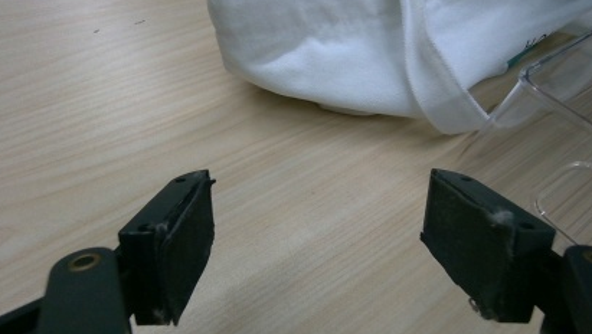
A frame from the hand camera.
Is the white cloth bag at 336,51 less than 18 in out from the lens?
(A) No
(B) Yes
B
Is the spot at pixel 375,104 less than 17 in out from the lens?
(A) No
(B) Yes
B
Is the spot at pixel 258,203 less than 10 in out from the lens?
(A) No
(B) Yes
B
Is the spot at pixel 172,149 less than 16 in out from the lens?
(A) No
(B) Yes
B
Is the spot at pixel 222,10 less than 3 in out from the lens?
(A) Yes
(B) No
B
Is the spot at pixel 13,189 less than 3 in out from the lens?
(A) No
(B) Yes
A
